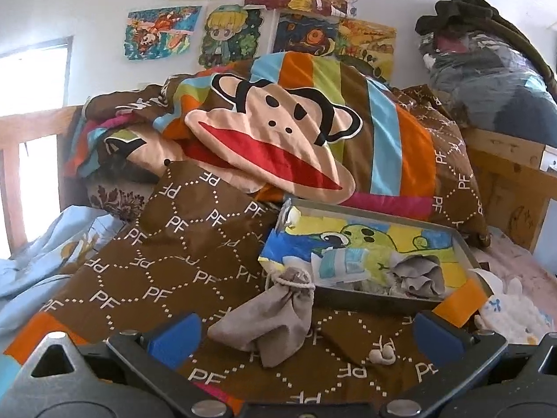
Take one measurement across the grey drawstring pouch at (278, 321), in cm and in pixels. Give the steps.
Real span ≈ 7.3 cm
Endpoints: (254, 298), (302, 345)
Span in the image = √((302 - 254)² + (345 - 298)²) = 67 px
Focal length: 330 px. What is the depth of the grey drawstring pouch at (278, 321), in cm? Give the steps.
Distance = focal length × real span / span in the image = 330 × 7.3 / 67 = 36.0 cm
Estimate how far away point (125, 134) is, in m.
0.53
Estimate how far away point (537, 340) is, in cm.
34.9
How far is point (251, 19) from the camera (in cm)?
118.9
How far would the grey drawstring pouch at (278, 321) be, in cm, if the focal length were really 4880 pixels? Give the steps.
Distance = focal length × real span / span in the image = 4880 × 7.3 / 67 = 531.7 cm
